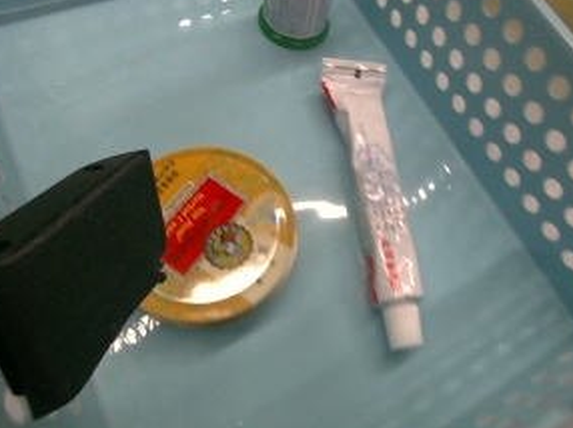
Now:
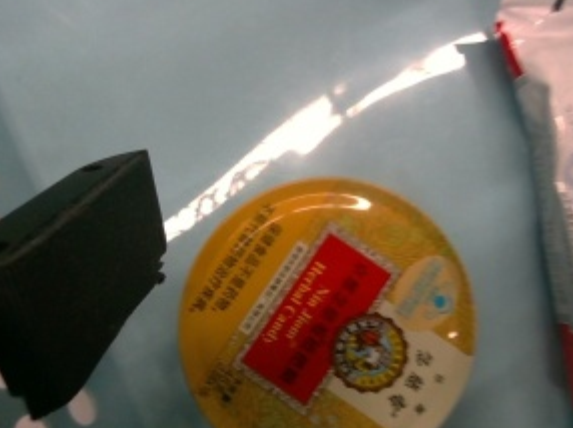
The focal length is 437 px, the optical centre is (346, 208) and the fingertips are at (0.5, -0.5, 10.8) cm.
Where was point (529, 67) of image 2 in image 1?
[339, 103]
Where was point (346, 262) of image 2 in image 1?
[217, 193]
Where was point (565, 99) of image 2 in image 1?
[359, 120]
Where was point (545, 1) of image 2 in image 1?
[349, 72]
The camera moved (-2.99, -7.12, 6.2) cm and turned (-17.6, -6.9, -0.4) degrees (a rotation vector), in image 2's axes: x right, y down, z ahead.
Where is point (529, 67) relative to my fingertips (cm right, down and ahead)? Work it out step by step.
Match in image 1: (339, 103)
Lens distortion: small
With the camera's turn undone = (339, 103) rotated by (17.6, 6.9, 0.4) degrees = (396, -57)
Parallax in x = 396 - 529 = -133 px
Pixels from centre = 396 - 346 = 50 px
Depth = (focal length × move right - pixels from centre × move ahead) / parallax = (437 × (-2.99) - 50 × 6.2) / (-133) = (-1306.63 - 310) / (-133) = -1616.63 / (-133) = 12.2 cm
Right of the camera = (x - centre x) × depth / focal length = (529 - 346) × 12.2 / 437 = 5.1 cm
Down from the camera = (y - centre y) × depth / focal length = (67 - 208) × 12.2 / 437 = -3.9 cm
From the fingertips = (right, down, depth) - fingertips = (5.1, -3.9, 12.2) - (0.5, -0.5, 10.8) = (4.6, -3.4, 1.4) cm
Between the fingers? no
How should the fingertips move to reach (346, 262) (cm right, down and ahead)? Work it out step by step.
Match in image 1: (217, 193)
Lens distortion: small
With the camera's turn undone = (217, 193) rotated by (17.6, 6.9, 0.4) degrees = (268, 54)
Parallax in y = 54 - 262 = -208 px
Pixels from centre = 54 - 208 = -154 px
Depth = (focal length × move down - pixels from centre × move ahead) / parallax = (437 × (-7.12) - (-154) × 6.2) / (-208) = (-3111.44 - (-954.8)) / (-208) = -2156.64 / (-208) = 10.4 cm
Right of the camera = (x - centre x) × depth / focal length = (346 - 346) × 10.4 / 437 = 0.0 cm
Down from the camera = (y - centre y) × depth / focal length = (262 - 208) × 10.4 / 437 = 1.3 cm
From the fingertips = (right, down, depth) - fingertips = (0.0, 1.3, 10.4) - (0.5, -0.5, 10.8) = (-0.5, 1.8, -0.4) cm
Between the fingers? maybe
